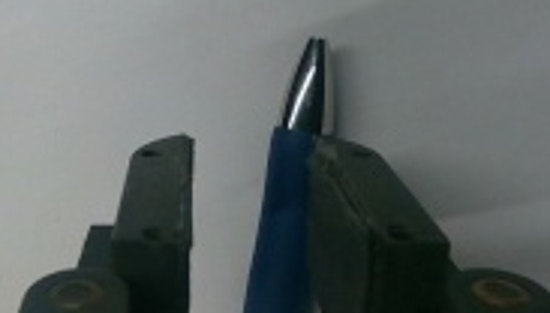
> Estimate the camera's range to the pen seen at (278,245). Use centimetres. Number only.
9.6
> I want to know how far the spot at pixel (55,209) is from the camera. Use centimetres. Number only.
14.4
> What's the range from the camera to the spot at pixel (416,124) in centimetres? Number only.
11.6
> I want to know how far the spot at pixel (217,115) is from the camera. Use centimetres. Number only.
12.8
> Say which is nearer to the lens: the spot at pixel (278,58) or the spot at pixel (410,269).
spot at pixel (410,269)
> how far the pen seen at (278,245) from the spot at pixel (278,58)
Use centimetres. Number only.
4.1
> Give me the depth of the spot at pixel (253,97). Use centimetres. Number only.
12.5
